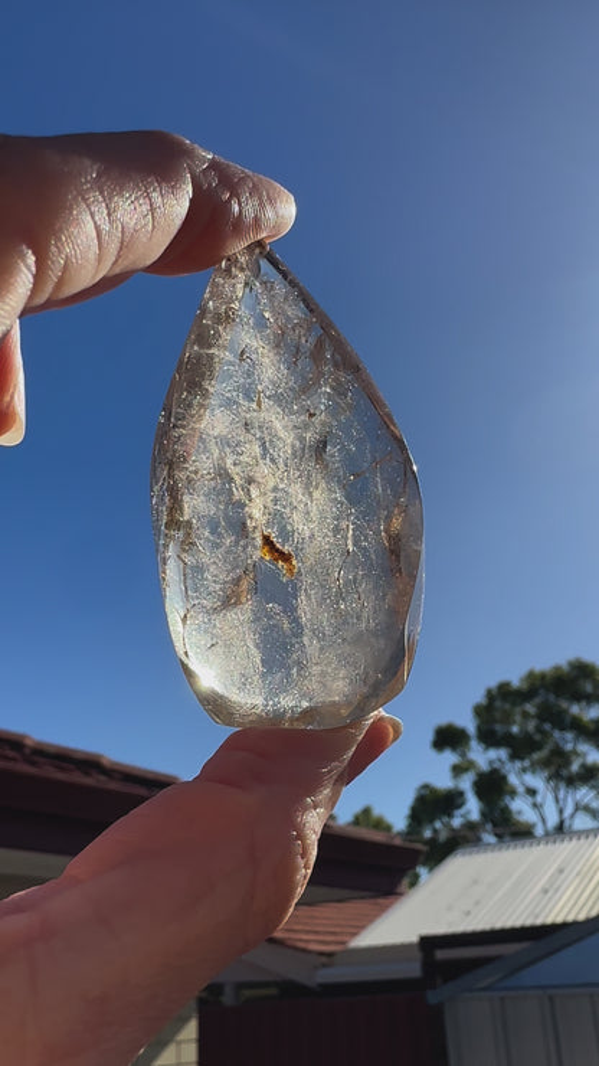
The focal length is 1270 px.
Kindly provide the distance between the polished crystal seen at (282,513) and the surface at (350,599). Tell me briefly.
0.6 in or so.

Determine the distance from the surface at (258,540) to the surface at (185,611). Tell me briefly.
About 0.6 in.

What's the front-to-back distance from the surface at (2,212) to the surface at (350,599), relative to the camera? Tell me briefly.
Estimated 1.0 in.

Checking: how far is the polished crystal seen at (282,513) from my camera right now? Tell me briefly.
Roughly 6.8 in.

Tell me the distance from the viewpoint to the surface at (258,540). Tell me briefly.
It's about 6.8 in away.

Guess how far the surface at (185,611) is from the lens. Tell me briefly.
It's 6.9 in away.

